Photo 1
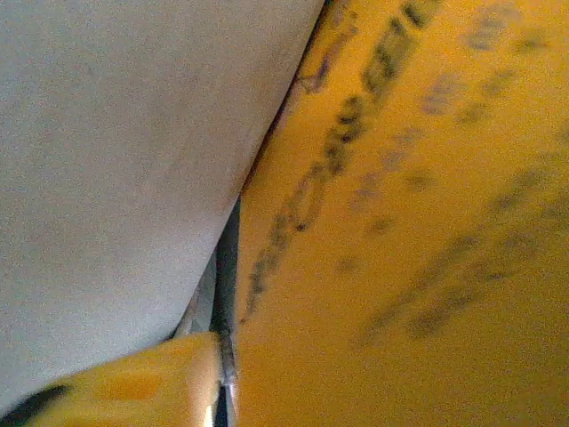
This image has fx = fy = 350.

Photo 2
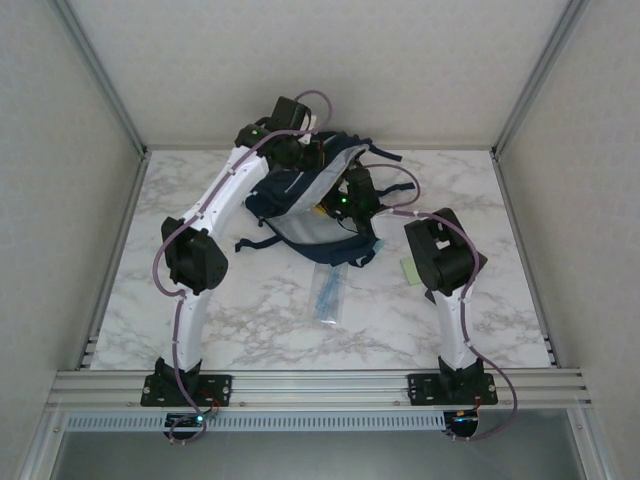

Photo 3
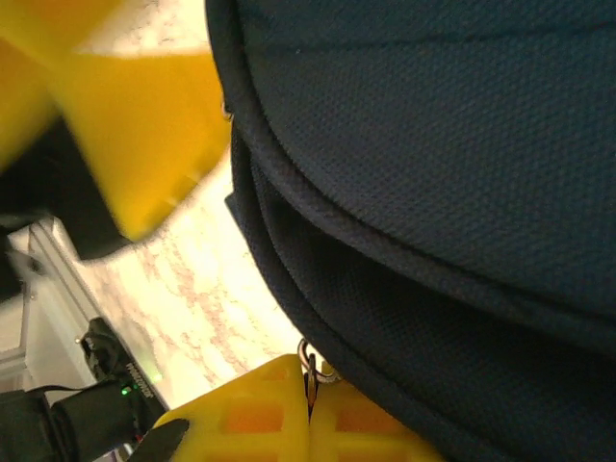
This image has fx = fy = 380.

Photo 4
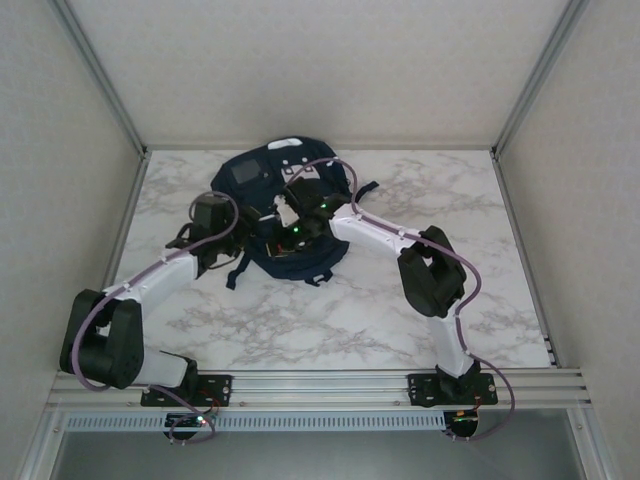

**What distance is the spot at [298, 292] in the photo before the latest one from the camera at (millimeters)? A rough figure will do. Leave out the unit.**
77

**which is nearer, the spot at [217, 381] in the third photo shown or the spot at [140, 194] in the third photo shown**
spot at [140, 194] in the third photo shown

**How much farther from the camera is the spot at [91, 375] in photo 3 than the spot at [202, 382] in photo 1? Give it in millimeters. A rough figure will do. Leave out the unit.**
371

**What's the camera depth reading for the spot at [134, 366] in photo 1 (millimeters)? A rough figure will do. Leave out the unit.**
72

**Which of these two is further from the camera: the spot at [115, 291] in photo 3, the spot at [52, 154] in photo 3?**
spot at [115, 291] in photo 3

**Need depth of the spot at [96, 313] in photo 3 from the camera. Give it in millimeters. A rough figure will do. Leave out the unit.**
423

